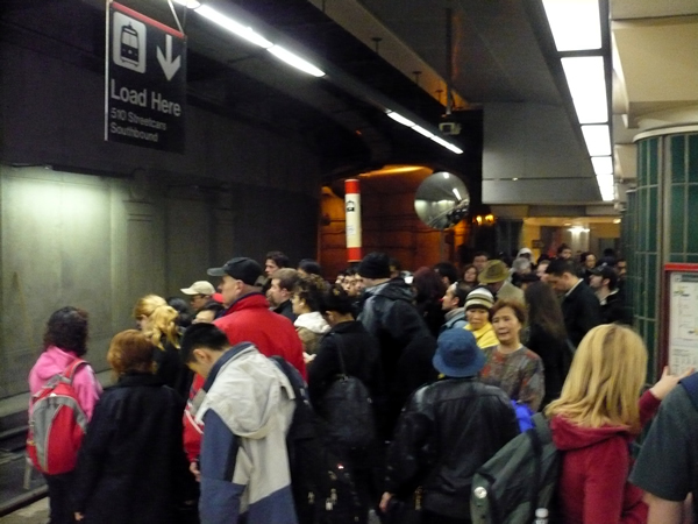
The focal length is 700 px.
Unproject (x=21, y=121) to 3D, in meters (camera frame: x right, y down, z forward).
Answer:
(-3.40, -1.46, 7.22)

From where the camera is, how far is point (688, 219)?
4.37m

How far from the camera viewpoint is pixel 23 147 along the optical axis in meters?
7.24

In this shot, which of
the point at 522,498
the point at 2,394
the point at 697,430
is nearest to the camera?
the point at 697,430

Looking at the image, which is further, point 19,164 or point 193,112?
point 193,112

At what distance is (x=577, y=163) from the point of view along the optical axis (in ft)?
34.7

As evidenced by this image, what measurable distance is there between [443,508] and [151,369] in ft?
4.94

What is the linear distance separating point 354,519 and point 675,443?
1.60 meters

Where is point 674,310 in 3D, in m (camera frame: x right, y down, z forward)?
(1.90, 0.28, 4.06)

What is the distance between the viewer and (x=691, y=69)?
4137 millimetres

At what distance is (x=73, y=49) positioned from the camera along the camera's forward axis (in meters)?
7.86

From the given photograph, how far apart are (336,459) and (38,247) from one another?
5.92 m

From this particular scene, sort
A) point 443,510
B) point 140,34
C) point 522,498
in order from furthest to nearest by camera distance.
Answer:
point 140,34 > point 443,510 > point 522,498

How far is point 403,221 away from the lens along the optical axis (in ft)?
75.5

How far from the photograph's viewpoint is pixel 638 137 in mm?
4816

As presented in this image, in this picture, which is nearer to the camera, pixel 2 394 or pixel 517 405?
pixel 517 405

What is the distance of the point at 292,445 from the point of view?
113 inches

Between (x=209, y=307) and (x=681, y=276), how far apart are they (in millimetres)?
3054

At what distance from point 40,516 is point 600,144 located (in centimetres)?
680

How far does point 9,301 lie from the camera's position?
7258 mm

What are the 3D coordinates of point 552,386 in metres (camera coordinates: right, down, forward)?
(1.29, 0.79, 4.42)

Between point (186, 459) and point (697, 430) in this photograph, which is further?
point (186, 459)

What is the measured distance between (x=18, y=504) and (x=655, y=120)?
5380 millimetres
